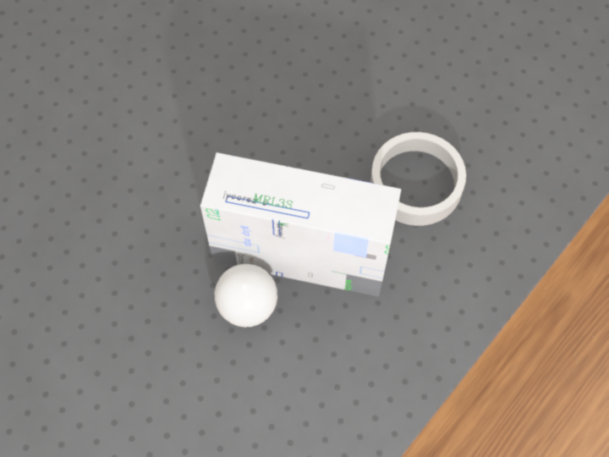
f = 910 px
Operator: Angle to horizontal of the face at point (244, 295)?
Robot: Approximately 22°.
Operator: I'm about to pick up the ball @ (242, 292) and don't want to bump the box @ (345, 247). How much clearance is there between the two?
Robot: Approximately 0.3 inches.
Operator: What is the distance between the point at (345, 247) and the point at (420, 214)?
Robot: Approximately 4.9 inches.
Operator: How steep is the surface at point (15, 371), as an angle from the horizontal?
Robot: Approximately 0°.
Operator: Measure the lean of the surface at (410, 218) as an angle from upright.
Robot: Approximately 0°.
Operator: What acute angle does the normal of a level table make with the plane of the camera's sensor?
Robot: Approximately 65°.
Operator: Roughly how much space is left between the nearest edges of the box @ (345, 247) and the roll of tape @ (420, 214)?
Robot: Approximately 1.2 inches.
